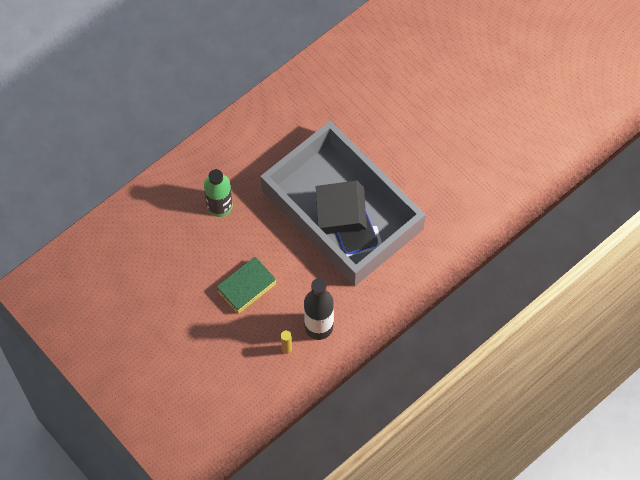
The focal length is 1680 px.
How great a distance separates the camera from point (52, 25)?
482.1 cm

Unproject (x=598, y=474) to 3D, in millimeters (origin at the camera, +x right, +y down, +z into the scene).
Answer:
(712, 600, 4293)

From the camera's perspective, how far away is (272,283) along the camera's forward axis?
139.03 inches

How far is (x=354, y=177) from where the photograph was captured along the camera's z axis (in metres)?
3.648

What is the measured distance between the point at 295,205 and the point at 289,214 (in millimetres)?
49

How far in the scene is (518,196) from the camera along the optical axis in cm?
363.3

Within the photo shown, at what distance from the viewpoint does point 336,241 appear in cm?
358.8

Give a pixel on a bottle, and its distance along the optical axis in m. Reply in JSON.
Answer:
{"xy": [318, 311], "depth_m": 3.365}

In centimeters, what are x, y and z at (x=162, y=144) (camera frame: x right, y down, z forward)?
(-43.8, -26.6, 466.9)

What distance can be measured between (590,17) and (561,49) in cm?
10.9

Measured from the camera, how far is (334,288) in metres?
3.548

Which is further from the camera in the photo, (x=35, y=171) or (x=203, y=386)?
(x=35, y=171)

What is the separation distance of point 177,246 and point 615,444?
4.573ft

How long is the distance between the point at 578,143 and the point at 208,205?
82.3cm

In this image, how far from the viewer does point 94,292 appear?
354.5 cm

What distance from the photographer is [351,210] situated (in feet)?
11.565

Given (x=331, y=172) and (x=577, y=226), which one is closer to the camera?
(x=331, y=172)

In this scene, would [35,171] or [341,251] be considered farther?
[35,171]
